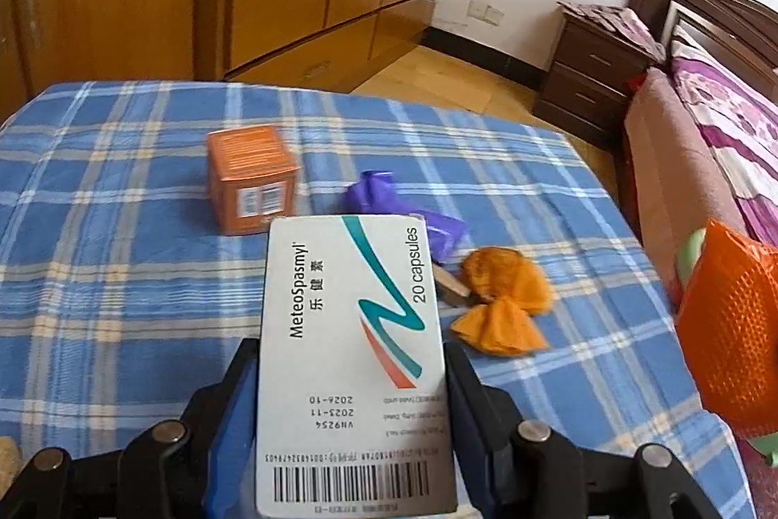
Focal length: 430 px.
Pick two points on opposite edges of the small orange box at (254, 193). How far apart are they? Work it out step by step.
Real span ≈ 6.4 cm
Edge pixels: (248, 126), (258, 232)
Span in pixels = √((258 − 248)² + (232 − 126)²) = 106 px
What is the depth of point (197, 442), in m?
0.074
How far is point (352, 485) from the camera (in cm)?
8.9
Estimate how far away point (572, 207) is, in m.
0.336
